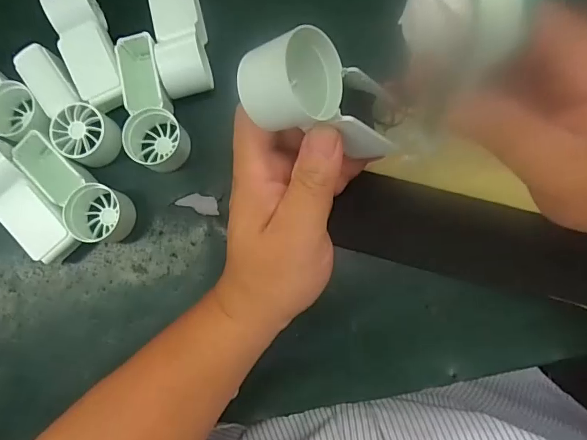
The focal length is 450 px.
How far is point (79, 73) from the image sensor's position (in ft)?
1.009

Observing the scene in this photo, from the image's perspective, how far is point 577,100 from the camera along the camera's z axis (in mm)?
191

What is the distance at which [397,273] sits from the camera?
312 millimetres

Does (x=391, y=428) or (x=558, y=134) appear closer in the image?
(x=558, y=134)

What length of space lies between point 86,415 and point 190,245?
0.410 ft

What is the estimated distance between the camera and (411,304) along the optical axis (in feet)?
1.021

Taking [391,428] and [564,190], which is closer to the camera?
[564,190]

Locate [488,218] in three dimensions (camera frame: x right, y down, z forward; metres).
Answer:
(0.142, -0.001, 0.340)

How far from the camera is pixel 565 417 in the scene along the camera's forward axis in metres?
0.460

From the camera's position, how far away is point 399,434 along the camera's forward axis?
315 millimetres

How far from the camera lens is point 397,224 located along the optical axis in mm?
355

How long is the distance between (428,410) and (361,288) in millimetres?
106

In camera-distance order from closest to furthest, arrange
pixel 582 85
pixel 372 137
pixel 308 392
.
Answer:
pixel 582 85, pixel 372 137, pixel 308 392

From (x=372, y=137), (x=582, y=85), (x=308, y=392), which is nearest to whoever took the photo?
(x=582, y=85)

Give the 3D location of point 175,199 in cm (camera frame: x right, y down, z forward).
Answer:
(-8.7, -1.5, 32.3)

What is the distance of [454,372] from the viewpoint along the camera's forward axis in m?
0.306

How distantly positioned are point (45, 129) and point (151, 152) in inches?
2.87

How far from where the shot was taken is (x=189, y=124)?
0.329 meters

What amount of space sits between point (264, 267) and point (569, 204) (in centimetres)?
14.0

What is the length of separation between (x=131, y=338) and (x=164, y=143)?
0.473 ft

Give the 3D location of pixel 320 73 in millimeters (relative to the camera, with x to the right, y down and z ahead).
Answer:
(12, -70, 212)

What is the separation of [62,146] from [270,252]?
18.2 centimetres
